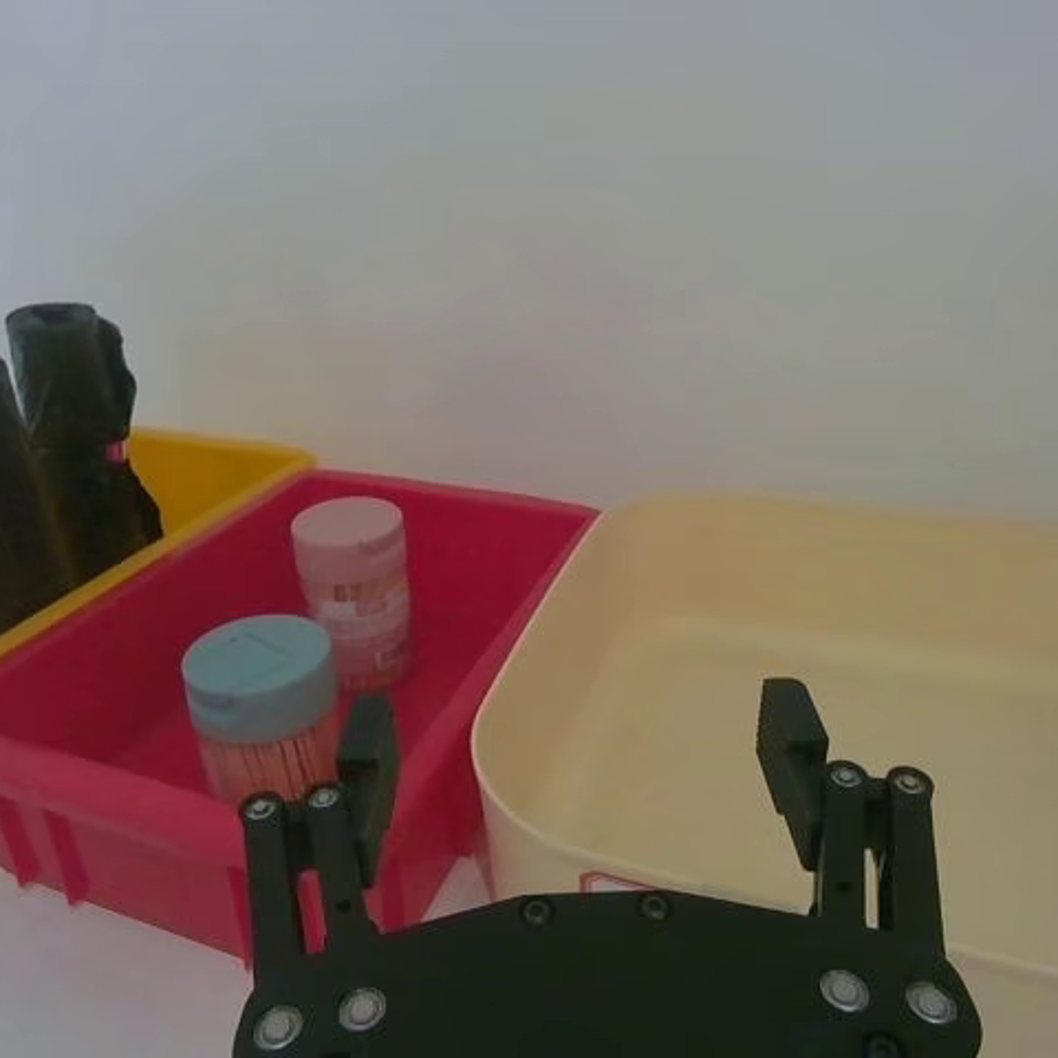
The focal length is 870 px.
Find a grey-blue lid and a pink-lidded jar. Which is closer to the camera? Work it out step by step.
Grey-blue lid: pixel (258, 677), depth: about 28.3 cm
Pink-lidded jar: pixel (351, 538), depth: about 37.5 cm
Comparison: 28.3 < 37.5
Closer: grey-blue lid
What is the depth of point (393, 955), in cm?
10.8
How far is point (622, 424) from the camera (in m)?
0.51
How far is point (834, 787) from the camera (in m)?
0.15
